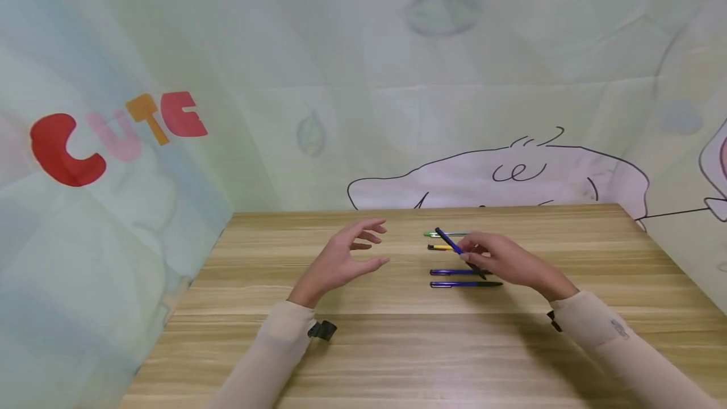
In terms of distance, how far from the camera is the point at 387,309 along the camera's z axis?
50.8cm

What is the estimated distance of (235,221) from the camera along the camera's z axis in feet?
2.326

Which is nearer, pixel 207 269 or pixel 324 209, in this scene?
pixel 207 269

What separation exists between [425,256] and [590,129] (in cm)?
44.6

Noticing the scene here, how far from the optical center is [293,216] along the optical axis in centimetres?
72.3

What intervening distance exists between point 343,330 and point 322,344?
0.140 feet

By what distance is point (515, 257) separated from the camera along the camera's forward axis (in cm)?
41.5

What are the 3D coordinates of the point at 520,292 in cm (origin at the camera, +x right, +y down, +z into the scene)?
(27.8, 18.5, 53.1)

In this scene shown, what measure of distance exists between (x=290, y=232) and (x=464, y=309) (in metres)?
0.432

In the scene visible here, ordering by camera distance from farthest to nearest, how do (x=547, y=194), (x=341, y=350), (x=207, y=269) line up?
1. (x=547, y=194)
2. (x=207, y=269)
3. (x=341, y=350)

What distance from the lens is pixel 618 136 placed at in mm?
579

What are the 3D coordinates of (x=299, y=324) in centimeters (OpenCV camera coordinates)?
(-10.1, 17.9, 37.4)

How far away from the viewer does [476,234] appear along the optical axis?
0.484 meters

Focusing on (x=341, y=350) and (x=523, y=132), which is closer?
(x=341, y=350)

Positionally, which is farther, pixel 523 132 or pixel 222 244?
pixel 222 244

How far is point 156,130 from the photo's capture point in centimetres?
49.8

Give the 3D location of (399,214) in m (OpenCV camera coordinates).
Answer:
(0.063, 0.029, 0.709)

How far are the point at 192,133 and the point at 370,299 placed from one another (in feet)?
1.680

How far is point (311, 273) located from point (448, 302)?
27.1 cm

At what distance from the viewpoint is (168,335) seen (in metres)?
0.496

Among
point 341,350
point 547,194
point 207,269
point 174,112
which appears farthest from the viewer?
point 547,194

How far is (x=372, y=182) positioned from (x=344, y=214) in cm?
11.9

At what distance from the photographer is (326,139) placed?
59.9 cm
